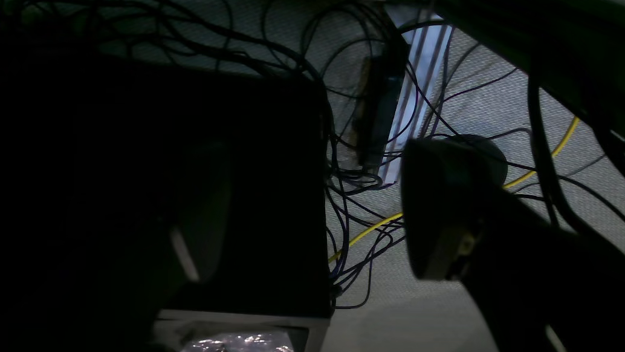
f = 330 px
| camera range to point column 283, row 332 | 26.3 cm |
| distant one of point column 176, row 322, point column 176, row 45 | Point column 176, row 45 |
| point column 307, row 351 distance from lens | 27.7 cm |
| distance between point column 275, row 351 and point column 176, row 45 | 62.4 cm |
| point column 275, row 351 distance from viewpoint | 27.3 cm |
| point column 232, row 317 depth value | 25.3 cm |
